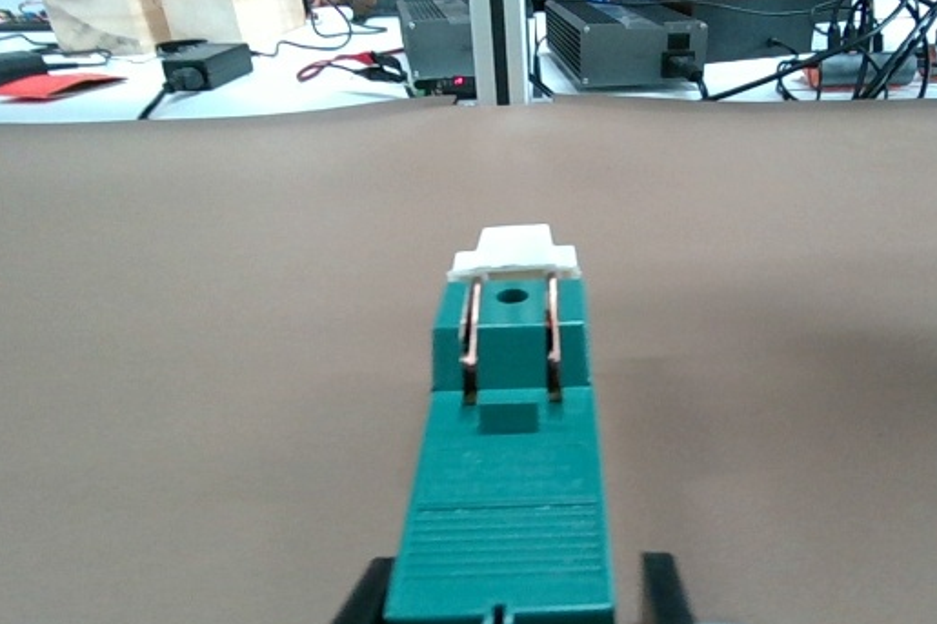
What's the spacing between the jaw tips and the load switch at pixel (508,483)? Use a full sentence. The separation between the fingertips and the load switch at pixel (508,483) measures 3.0 centimeters.
